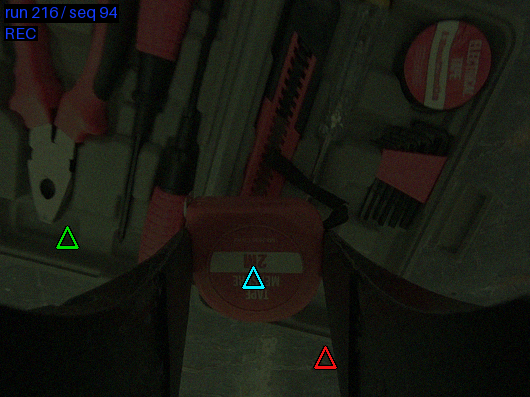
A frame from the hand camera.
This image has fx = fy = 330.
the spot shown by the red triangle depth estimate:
24.1 cm
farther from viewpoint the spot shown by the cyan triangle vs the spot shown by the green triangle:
the spot shown by the green triangle
